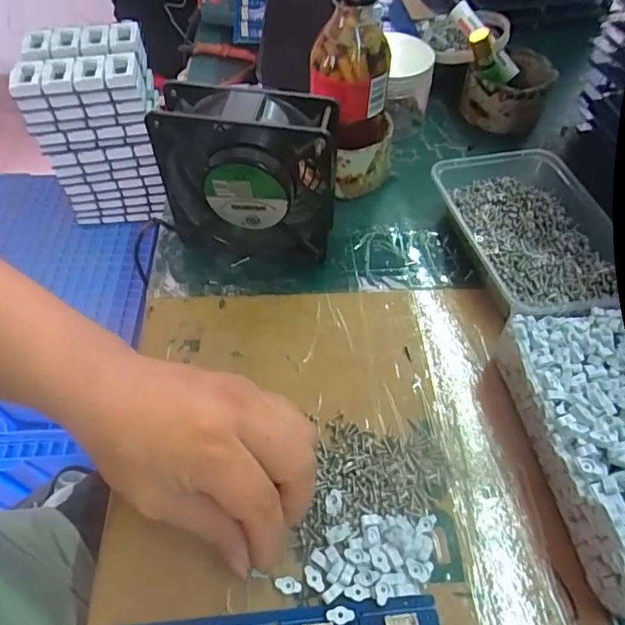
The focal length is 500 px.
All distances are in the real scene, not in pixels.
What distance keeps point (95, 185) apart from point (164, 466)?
0.681 metres

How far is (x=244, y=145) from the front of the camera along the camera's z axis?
1.104 feet

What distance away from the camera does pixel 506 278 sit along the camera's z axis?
1.140 feet

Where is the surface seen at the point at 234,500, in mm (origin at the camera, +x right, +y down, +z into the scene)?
(-35, 83, 222)

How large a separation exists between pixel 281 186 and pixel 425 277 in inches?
5.20

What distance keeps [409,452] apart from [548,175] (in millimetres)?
270

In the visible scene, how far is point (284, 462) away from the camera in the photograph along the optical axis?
23.7 centimetres

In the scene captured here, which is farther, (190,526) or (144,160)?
(144,160)

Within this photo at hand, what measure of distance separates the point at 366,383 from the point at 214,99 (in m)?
0.215

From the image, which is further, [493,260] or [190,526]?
[493,260]

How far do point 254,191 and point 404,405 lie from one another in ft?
0.582

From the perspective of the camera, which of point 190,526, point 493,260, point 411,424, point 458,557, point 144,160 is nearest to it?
point 190,526

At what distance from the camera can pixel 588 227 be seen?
38.8 centimetres

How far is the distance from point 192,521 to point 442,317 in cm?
22.0

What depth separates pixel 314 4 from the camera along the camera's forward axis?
0.473 m

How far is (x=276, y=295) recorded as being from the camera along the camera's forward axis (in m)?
0.379

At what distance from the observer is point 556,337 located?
30.5 centimetres

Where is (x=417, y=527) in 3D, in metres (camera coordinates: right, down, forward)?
(0.058, 0.118, 0.275)

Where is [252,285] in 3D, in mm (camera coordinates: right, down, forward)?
(-46, -20, 385)

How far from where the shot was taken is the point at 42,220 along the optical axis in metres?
0.838

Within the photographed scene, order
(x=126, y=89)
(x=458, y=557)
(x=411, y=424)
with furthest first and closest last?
1. (x=126, y=89)
2. (x=411, y=424)
3. (x=458, y=557)

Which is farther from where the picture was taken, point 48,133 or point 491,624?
point 48,133

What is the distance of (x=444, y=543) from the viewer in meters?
0.274
